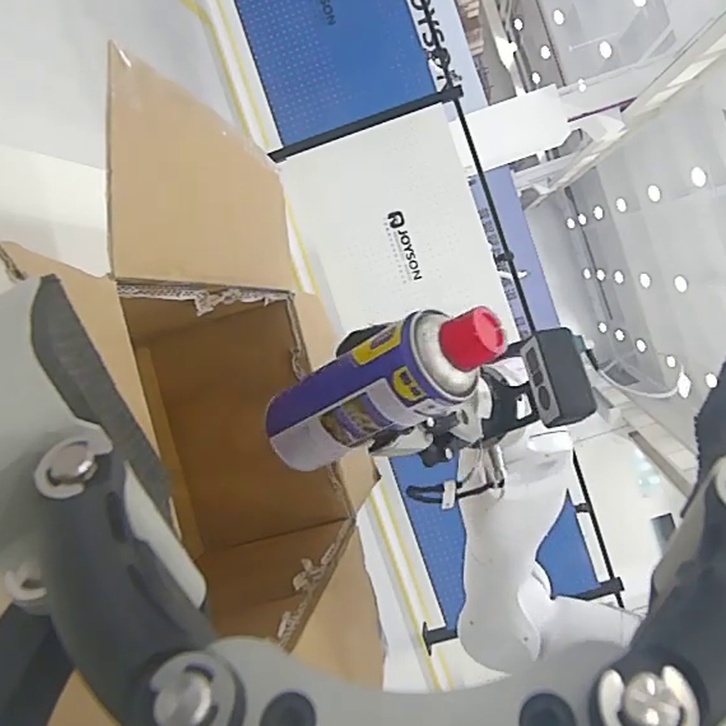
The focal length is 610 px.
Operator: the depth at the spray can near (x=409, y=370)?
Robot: Looks like 36.4 cm.
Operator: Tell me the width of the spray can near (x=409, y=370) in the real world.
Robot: The spray can near (x=409, y=370): about 6.0 cm.
